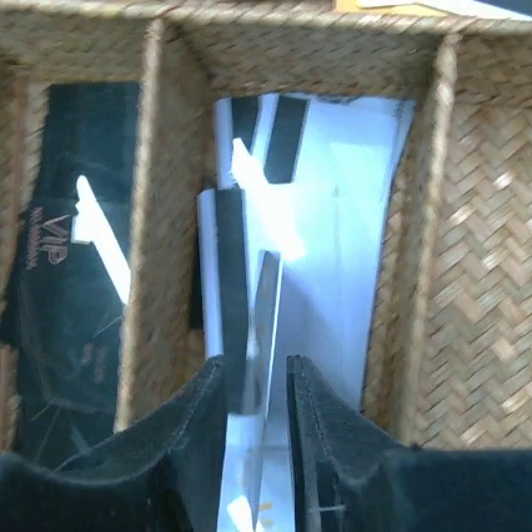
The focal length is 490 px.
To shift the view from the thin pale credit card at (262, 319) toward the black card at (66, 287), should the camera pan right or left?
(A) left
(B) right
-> (A)
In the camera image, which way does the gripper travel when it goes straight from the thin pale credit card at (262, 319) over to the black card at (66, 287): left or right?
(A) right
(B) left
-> (B)
